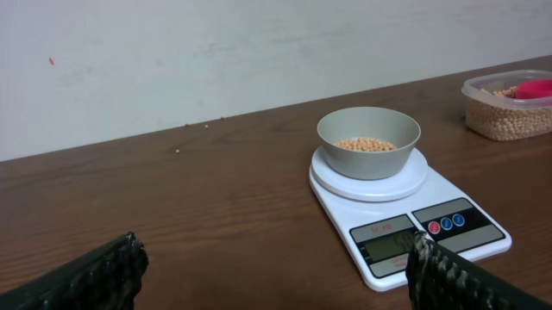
Straight-line distance, gripper fingertips to the bowl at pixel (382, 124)? Answer in mm.
Answer:
Approximately 323 millimeters.
Looking at this frame, should the TCP go left to align with the scale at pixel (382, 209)?
Answer:
No
Ignoring left-right and up-down, how far ahead of the fingers along the gripper's pointing direction is the scale? Answer in mm.
Answer:
It's 175 millimeters.
